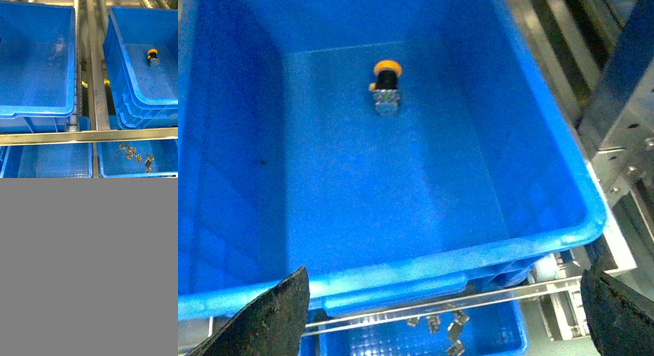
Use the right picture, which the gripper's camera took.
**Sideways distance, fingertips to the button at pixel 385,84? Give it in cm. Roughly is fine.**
left by 5 cm

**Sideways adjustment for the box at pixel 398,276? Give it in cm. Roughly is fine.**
left by 2 cm

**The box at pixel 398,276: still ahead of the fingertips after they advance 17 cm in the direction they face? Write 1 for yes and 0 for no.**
0

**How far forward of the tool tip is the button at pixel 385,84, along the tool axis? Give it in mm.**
430 mm

